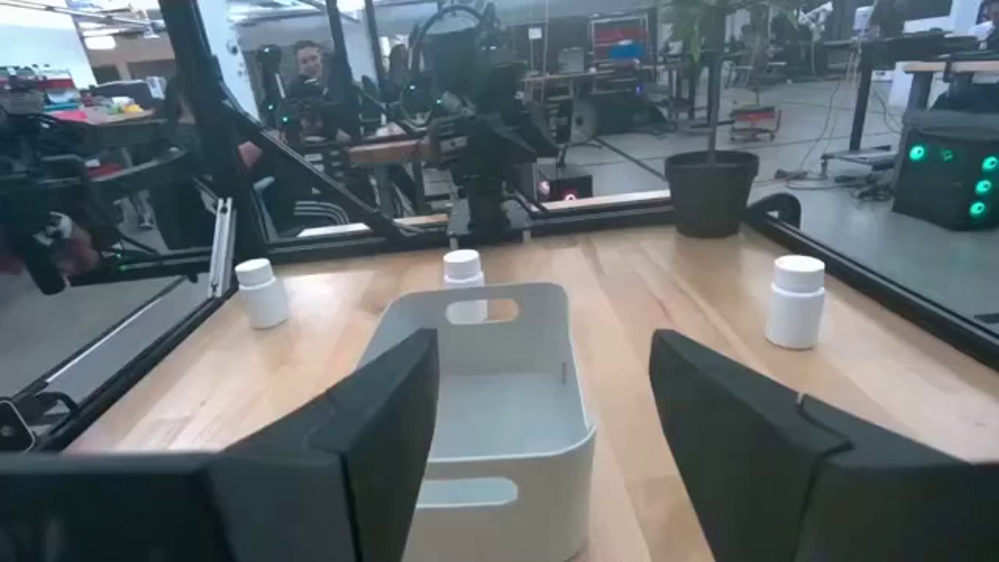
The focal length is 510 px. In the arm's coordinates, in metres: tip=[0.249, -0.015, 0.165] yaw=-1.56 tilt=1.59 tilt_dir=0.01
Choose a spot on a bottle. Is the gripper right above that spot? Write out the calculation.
Bottle: pixel (796, 298)
Going straight down, the gripper lands: below the picture
Offset right in the picture ~ 0.219 m
Offset up in the picture ~ 0.281 m
Picture right, in the arm's axes = (cos(yaw), sin(yaw)) = (cos(-1.56), sin(-1.56)) = (0.011, -1.000)
Picture up, in the arm's axes = (-sin(yaw), cos(yaw)) = (1.000, 0.011)
Move = offset right * picture right + offset up * picture up = 0.219 * (0.011, -1.000) + 0.281 * (1.000, 0.011) = (0.283, -0.216) m
Goal = tip + move = (0.249, -0.015) + (0.283, -0.216) = (0.532, -0.231) m
Length of the move = sqrt(0.283**2 + (-0.216)**2) = 0.356 m
Lined up (within 0.02 m)? 0.356 >= 0.02, so no
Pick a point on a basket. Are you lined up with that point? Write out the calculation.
Basket: pixel (490, 439)
Going straight down, the gripper lands: below the picture
Offset right in the picture ~ -0.034 m
Offset up in the picture ~ 0.205 m
Picture right, in the arm's axes = (cos(yaw), sin(yaw)) = (cos(-1.56), sin(-1.56)) = (0.011, -1.000)
Picture up, in the arm's axes = (-sin(yaw), cos(yaw)) = (1.000, 0.011)
Move = offset right * picture right + offset up * picture up = -0.034 * (0.011, -1.000) + 0.205 * (1.000, 0.011) = (0.205, 0.036) m
Goal = tip + move = (0.249, -0.015) + (0.205, 0.036) = (0.454, 0.021) m
Length of the move = sqrt(0.205**2 + 0.036**2) = 0.208 m
Lined up (within 0.02 m)? 0.208 >= 0.02, so no
